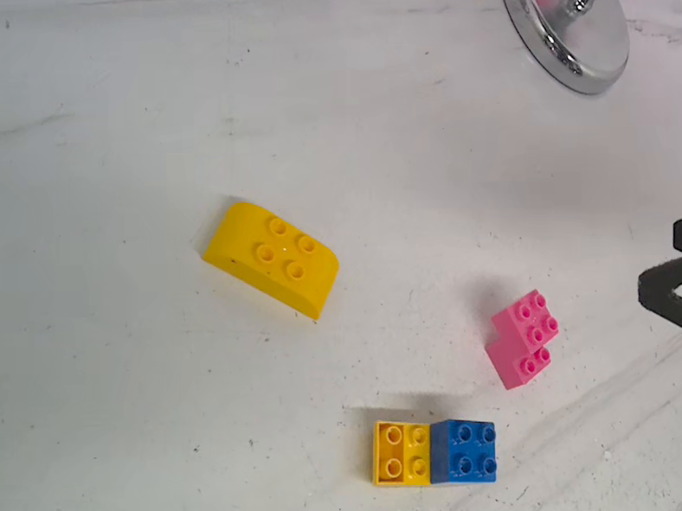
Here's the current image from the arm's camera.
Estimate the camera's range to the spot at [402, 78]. roughly 0.425 m
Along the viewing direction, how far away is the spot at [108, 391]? roughly 0.285 m
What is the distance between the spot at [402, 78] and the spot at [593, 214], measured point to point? roughly 0.193 m
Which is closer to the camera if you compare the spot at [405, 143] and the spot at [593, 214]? the spot at [405, 143]
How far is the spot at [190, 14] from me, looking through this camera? roughly 0.370 m
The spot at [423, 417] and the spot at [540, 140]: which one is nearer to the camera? the spot at [423, 417]
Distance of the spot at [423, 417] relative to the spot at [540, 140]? roughly 0.252 m
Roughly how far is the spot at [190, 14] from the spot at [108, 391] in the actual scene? roughly 0.198 m
